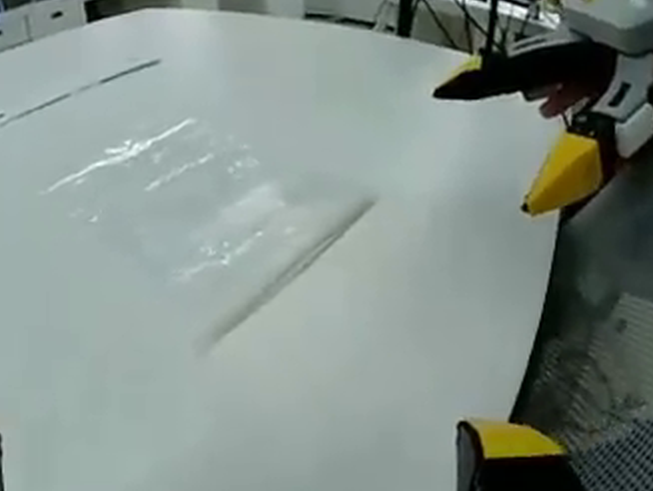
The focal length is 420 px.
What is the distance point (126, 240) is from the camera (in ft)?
0.83

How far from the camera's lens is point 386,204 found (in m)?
0.31

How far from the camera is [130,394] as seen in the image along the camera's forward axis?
17.1 centimetres

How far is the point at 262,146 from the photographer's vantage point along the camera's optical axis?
1.197 feet

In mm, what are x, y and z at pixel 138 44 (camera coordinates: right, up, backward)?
(-339, 388, -682)

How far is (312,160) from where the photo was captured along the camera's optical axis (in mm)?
353

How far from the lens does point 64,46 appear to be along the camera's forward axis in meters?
0.72

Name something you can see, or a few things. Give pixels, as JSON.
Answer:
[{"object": "clear resealable bag", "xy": [208, 210]}]

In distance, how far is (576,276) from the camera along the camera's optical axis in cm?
27.7

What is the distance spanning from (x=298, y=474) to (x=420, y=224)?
19.3cm

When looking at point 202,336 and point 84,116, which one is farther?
point 84,116

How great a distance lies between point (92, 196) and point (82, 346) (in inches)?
5.79

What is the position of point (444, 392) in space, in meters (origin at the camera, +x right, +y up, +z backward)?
(0.061, -0.070, -0.194)

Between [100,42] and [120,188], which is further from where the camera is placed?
[100,42]

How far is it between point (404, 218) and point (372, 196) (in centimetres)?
3.3

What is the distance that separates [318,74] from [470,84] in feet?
1.03

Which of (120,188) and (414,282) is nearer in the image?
(414,282)

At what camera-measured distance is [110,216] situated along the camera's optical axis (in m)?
0.27
